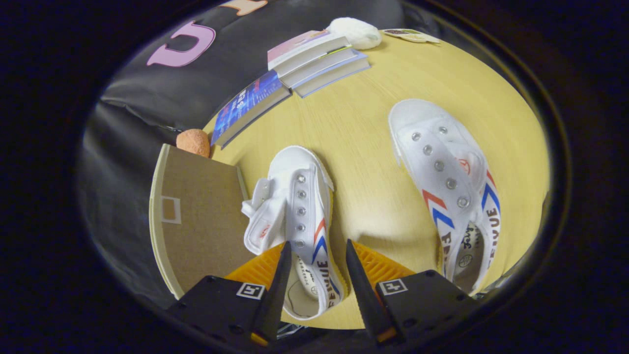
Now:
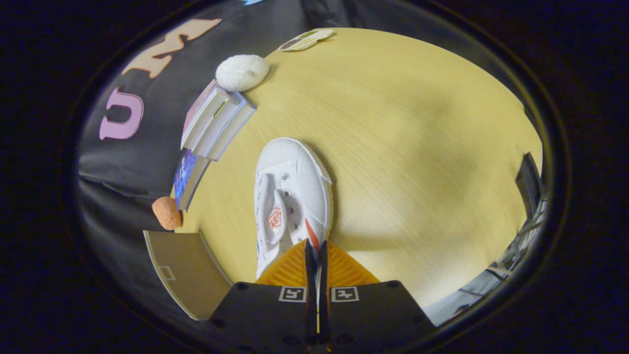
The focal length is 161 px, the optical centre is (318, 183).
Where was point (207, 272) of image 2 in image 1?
[233, 223]
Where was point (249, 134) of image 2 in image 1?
[362, 83]
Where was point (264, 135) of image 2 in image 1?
[385, 90]
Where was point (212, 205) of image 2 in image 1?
[275, 142]
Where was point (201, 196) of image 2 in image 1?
[259, 131]
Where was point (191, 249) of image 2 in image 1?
[221, 183]
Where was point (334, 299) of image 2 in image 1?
on the gripper
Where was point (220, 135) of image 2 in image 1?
[323, 72]
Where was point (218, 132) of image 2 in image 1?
[321, 70]
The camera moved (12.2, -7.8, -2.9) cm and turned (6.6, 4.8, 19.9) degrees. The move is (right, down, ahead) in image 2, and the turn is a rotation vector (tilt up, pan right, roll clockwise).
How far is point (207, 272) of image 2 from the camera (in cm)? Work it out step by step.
Same point in image 1: (233, 223)
Lens distortion: too large to triangulate
Depth: about 22.5 cm
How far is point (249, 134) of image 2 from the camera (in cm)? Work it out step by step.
Same point in image 1: (362, 83)
Lens distortion: too large to triangulate
Depth: about 27.6 cm
